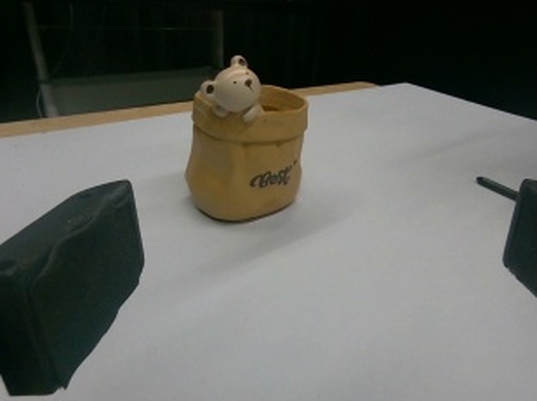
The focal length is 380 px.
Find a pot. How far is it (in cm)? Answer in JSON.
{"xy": [245, 160], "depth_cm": 24.0}
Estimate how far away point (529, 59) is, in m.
0.97
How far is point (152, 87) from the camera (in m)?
1.76
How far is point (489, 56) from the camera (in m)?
1.06
